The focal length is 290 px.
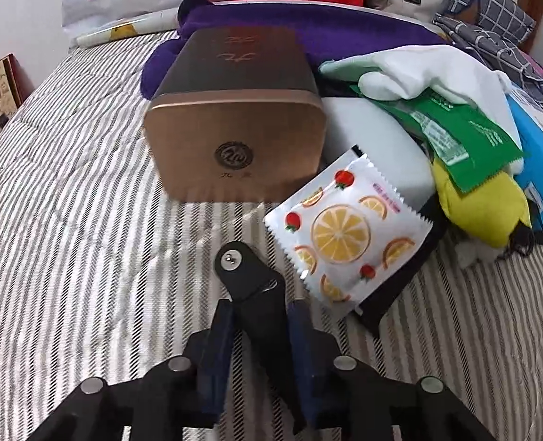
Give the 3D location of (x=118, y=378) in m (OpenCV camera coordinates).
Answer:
(-0.068, 0.070, 0.103)

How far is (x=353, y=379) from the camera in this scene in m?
0.066

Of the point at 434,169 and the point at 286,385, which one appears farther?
the point at 434,169

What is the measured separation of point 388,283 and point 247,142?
0.306ft

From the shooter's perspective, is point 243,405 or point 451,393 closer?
point 451,393

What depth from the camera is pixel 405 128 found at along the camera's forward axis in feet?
0.537

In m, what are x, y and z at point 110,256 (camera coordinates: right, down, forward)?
(-0.086, 0.018, 0.137)

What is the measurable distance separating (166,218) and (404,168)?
12.8 centimetres

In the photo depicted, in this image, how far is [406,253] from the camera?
0.112 meters

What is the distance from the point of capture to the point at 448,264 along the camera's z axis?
0.140 m

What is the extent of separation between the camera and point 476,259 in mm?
142

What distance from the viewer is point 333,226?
131 mm

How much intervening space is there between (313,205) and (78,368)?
141mm

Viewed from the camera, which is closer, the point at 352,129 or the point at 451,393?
the point at 451,393

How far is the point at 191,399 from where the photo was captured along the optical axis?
0.064 m

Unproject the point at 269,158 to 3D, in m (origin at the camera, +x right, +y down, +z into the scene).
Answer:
(-0.001, -0.029, 0.132)

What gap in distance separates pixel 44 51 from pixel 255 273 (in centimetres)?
74.3

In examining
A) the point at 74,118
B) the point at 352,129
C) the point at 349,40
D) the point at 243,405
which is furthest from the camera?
the point at 349,40

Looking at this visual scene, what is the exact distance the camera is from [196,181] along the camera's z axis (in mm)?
143

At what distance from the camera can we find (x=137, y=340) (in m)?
0.114

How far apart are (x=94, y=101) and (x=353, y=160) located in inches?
10.05

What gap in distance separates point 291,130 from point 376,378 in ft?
0.326

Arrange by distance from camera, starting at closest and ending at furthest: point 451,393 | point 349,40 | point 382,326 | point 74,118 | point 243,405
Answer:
point 451,393, point 243,405, point 382,326, point 74,118, point 349,40
